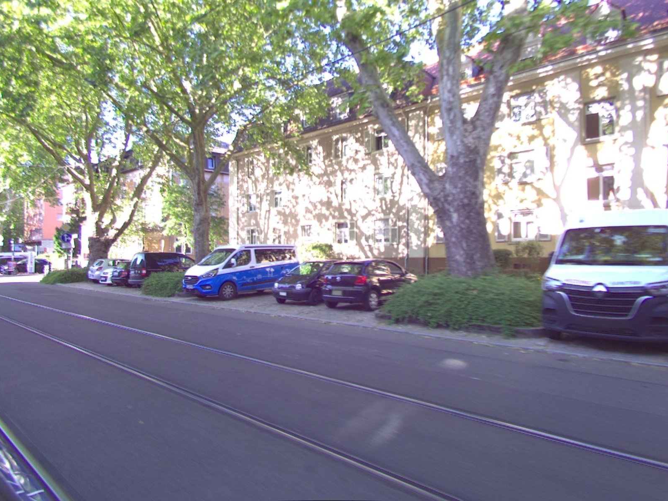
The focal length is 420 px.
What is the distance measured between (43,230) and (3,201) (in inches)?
867

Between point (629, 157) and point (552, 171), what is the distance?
10.1 feet

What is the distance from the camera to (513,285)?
8.86 m

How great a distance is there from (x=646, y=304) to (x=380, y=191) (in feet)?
69.1

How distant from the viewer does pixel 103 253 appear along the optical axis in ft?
90.4

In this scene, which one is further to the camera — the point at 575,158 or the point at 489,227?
the point at 575,158

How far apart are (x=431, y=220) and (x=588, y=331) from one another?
17.8 metres

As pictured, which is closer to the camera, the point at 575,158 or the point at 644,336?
the point at 644,336

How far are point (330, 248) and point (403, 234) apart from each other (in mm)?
4579

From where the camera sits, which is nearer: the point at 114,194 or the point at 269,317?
the point at 269,317

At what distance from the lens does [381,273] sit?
1224cm

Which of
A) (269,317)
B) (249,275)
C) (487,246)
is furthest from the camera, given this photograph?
(249,275)

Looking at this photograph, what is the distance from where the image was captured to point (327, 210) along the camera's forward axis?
29323 millimetres

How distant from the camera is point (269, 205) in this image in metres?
33.4

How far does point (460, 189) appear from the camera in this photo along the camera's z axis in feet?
33.2

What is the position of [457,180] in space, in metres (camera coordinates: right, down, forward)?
(3.01, -1.66, 10.13)

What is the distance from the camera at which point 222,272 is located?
15088 millimetres

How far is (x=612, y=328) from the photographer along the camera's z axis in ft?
21.4

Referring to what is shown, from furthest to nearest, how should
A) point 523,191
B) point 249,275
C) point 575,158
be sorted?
point 523,191 → point 575,158 → point 249,275

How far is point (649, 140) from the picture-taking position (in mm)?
17621

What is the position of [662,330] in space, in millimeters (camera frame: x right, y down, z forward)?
(4874, 1145, 6202)

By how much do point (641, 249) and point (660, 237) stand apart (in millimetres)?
1483

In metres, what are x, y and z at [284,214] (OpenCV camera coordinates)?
(-3.87, -2.70, 32.34)
